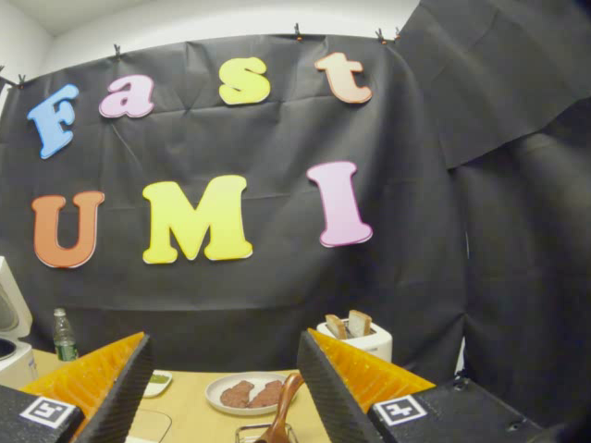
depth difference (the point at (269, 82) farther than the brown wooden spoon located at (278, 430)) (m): 0.771
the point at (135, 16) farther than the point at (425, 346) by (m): 0.490
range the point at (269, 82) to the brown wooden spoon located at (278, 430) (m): 1.218
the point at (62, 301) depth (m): 0.765
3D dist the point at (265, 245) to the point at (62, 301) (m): 0.755
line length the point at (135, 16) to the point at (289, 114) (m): 1.608
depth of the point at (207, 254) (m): 0.906
